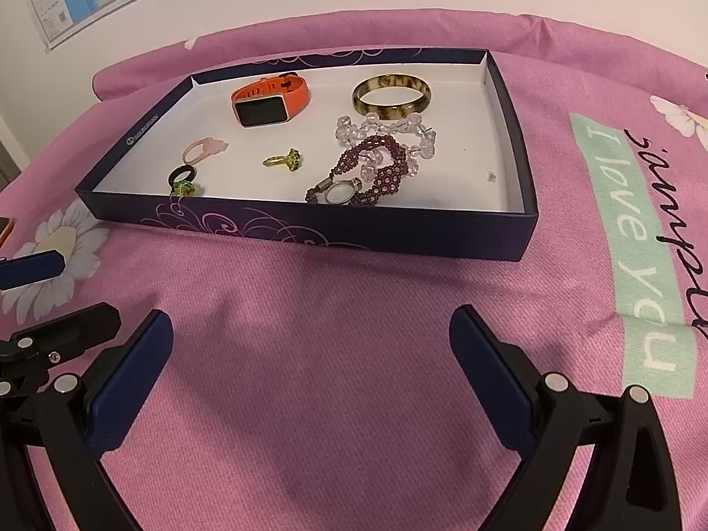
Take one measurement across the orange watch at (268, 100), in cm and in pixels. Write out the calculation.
True size: about 6.1 cm
Edges: (233, 108), (308, 92)
Size in pixels = sqrt((308 - 233)^2 + (108 - 92)^2) = 77 px
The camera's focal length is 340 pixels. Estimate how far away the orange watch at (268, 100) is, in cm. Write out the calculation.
Distance from the camera = focal length * true size / size in pixels = 340 * 6.1 / 77 = 26.9 cm
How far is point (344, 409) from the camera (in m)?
0.113
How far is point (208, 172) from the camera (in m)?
0.240
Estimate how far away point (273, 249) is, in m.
0.177
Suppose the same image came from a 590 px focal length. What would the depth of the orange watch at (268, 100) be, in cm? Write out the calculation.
Distance from the camera = focal length * true size / size in pixels = 590 * 6.1 / 77 = 46.7 cm
